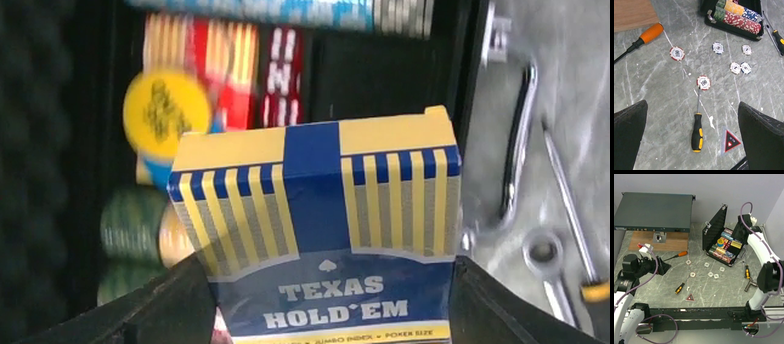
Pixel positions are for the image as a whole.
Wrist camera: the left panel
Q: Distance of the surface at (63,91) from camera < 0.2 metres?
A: no
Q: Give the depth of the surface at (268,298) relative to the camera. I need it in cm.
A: I'd say 14.1 centimetres.
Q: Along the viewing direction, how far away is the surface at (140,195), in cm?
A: Somewhere near 30.9 centimetres.
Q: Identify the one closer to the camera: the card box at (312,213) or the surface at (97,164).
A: The card box at (312,213) is nearer.
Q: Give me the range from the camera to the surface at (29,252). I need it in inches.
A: Close to 11.5 inches.
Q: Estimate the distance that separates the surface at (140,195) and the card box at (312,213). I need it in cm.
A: That's roughly 21.0 centimetres.
